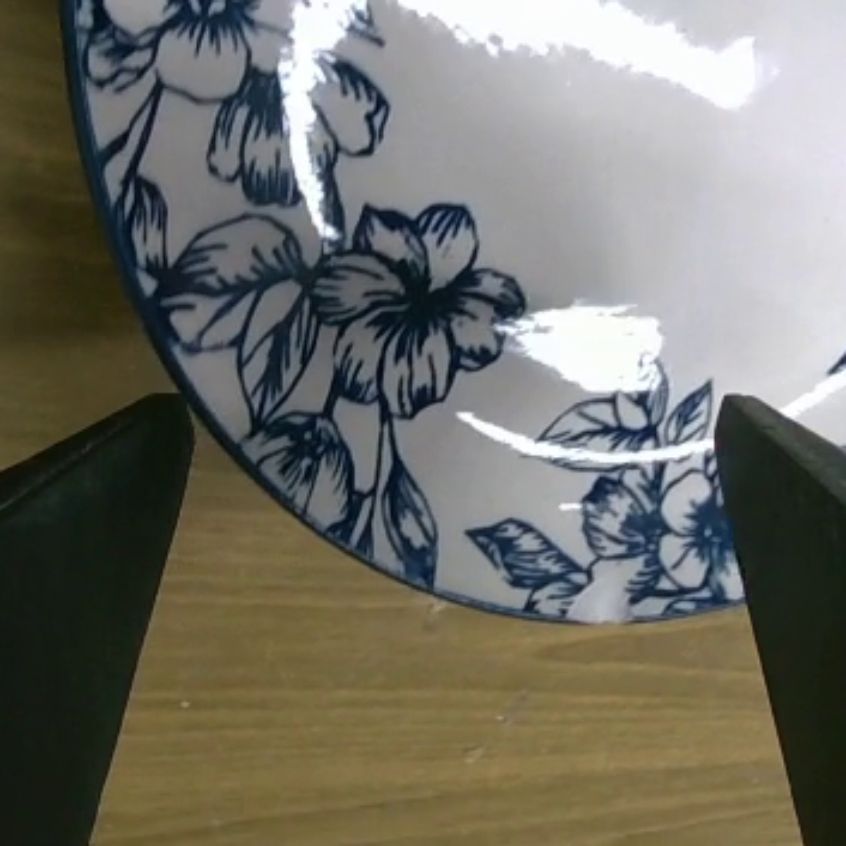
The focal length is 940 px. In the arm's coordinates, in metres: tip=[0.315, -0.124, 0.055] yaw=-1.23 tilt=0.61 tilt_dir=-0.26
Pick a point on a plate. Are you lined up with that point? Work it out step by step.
Plate: pixel (562, 77)
Going straight down, the gripper lands at: (429, 389)
Error right in the image ≈ 0.025 m
Error up in the image ≈ 0.049 m
Image right, in the arm's axes = (cos(yaw), sin(yaw)) = (cos(-1.23), sin(-1.23)) = (0.334, -0.942)
Image up, in the arm's axes = (-sin(yaw), cos(yaw)) = (0.942, 0.334)
Move = error right * image right + error up * image up = 0.025 * (0.334, -0.942) + 0.049 * (0.942, 0.334) = (0.055, -0.007) m
Goal = tip + move = (0.315, -0.124) + (0.055, -0.007) = (0.370, -0.131) m
Distance to move = sqrt(0.055^2 + (-0.007)^2) = 0.055 m
Lined up (within 0.02 m)? 0.055 >= 0.02, so no
